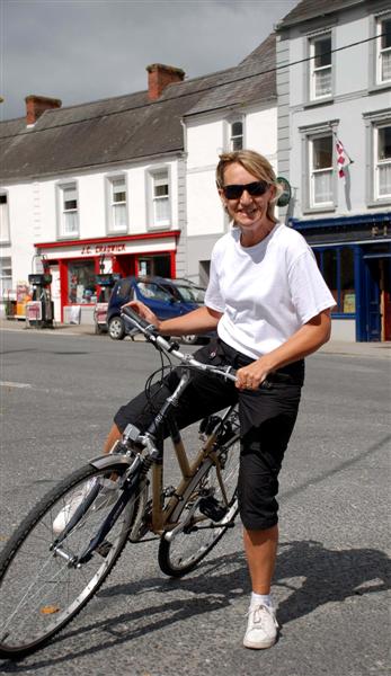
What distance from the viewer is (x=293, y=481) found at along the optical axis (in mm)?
6000

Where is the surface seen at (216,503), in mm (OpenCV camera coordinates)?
(106, 820, 4035)

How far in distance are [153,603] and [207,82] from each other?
2850 cm

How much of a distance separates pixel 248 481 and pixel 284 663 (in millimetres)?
703

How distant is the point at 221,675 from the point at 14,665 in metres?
0.80

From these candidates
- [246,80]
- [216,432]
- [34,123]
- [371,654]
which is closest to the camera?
[371,654]

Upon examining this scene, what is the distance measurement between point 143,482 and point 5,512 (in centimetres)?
210

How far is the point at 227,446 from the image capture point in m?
4.00

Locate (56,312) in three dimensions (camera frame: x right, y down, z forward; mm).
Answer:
(-5699, -1042, 33406)

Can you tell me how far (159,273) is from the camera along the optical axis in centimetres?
2992

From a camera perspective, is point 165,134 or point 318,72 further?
point 165,134

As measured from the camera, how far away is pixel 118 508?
3359 mm

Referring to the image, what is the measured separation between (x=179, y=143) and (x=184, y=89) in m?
3.78

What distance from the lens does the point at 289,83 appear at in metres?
24.3

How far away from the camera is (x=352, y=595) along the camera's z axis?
12.6 feet

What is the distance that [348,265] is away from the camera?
23.5 metres

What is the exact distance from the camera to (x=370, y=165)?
73.5 ft

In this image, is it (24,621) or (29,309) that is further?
(29,309)

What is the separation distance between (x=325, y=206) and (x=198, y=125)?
6.42m

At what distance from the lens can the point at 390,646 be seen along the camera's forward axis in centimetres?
328

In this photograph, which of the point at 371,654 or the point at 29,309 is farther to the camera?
the point at 29,309

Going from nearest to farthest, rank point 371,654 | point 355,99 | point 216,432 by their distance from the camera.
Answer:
point 371,654
point 216,432
point 355,99

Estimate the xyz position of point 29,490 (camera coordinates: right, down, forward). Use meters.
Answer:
(-1.17, 1.08, 5.73)
